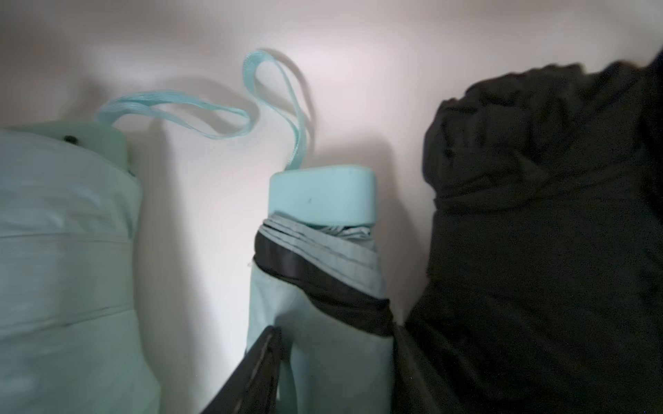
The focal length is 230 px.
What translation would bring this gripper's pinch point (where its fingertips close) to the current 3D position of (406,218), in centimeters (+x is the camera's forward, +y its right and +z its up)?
(3.6, 4.1, 4.3)

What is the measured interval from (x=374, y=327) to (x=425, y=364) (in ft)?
0.06

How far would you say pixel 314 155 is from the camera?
0.437 ft

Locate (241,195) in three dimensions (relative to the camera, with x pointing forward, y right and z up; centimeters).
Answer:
(13.0, -5.1, 0.5)

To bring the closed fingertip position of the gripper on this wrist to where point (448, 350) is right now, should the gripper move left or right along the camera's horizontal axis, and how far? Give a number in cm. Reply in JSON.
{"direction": "right", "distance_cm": 4.2}

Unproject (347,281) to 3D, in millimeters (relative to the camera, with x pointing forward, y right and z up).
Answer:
(80, 5, -25)

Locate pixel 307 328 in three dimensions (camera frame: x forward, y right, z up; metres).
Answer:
(0.076, -0.008, -0.038)

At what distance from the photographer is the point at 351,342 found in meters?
0.07

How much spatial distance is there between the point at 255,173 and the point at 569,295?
0.459 ft

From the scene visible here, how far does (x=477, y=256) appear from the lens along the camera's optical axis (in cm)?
8.9

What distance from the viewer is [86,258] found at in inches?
3.44

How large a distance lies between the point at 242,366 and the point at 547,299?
0.10 metres

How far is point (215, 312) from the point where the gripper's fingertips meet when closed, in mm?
70

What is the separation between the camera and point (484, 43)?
5.45 inches

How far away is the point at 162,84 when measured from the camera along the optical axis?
5.30 inches

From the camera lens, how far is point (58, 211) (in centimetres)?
8.6

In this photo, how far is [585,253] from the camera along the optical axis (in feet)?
0.24

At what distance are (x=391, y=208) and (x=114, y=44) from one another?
0.19 meters

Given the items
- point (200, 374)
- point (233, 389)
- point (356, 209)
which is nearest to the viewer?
point (233, 389)

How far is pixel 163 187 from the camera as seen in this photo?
129 millimetres

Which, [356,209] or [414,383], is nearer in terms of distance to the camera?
[414,383]

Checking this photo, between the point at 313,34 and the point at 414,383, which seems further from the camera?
the point at 313,34

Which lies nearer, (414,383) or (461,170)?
(414,383)

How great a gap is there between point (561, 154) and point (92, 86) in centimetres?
22.6

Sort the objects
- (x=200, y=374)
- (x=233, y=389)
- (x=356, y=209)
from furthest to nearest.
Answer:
1. (x=200, y=374)
2. (x=356, y=209)
3. (x=233, y=389)

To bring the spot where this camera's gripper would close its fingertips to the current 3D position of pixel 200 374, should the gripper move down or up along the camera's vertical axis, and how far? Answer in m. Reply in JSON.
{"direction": "down", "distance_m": 0.033}

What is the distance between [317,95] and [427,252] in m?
0.10
